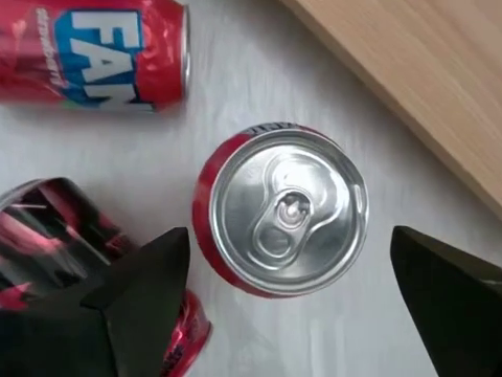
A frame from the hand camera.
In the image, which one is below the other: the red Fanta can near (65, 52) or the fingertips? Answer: The fingertips.
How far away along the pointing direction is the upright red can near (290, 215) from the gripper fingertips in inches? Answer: 0.6 inches.
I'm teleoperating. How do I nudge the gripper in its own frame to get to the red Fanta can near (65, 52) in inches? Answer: Left: 4.1 inches / up: 2.3 inches / forward: 3.0 inches.
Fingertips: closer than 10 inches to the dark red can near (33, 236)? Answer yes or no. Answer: Yes.
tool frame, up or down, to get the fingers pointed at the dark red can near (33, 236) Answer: Down.
